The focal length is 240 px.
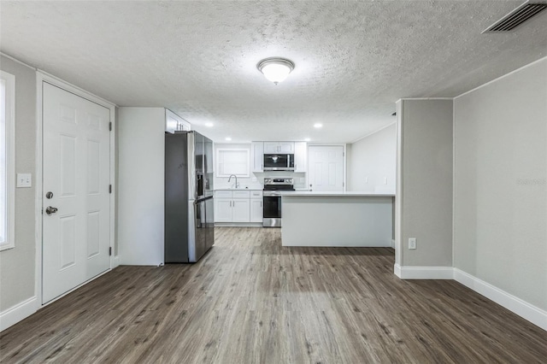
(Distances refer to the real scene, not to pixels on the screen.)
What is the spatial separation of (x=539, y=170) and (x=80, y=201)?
4.50 metres

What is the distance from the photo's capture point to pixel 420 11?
141cm

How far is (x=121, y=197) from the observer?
335 centimetres

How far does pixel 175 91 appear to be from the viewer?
8.87 ft

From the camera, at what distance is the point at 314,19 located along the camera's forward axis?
1478mm

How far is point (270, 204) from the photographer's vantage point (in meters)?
6.03

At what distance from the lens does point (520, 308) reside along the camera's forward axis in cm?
212

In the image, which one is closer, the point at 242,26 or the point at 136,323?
the point at 242,26

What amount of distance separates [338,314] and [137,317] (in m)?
1.78

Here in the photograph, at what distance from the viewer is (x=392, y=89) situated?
2631mm

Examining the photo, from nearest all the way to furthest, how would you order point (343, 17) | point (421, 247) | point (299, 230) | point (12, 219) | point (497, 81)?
point (343, 17), point (12, 219), point (497, 81), point (421, 247), point (299, 230)

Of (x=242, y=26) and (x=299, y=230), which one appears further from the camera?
(x=299, y=230)

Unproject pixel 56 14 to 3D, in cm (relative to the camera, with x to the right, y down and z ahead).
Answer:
(-130, -101, 143)

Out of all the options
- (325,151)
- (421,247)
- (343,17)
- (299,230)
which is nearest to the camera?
(343,17)

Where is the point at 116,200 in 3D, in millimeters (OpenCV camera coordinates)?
(-2184, 256, 3326)

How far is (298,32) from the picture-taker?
5.30 ft

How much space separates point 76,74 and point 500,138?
4.17 m

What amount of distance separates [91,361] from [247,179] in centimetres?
526

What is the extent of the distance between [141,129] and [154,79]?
122 centimetres

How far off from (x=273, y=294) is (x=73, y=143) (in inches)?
107

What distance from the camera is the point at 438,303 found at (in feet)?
7.69

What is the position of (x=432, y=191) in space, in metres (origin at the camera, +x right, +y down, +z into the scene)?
(1.95, 0.12, 2.92)

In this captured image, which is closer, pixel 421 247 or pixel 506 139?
pixel 506 139
